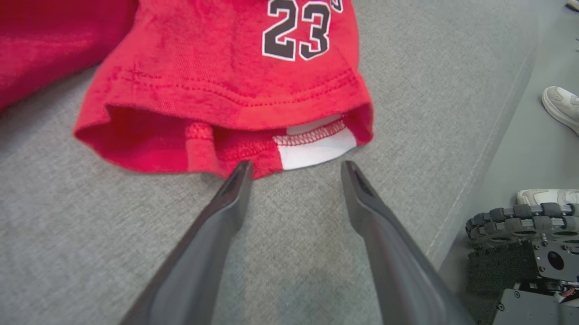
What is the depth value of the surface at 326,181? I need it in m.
0.112 m

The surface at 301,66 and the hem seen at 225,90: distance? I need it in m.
0.038 m

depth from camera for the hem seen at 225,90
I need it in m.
0.087 m

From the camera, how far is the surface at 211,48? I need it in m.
0.085 m

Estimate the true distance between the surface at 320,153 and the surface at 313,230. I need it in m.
0.038 m

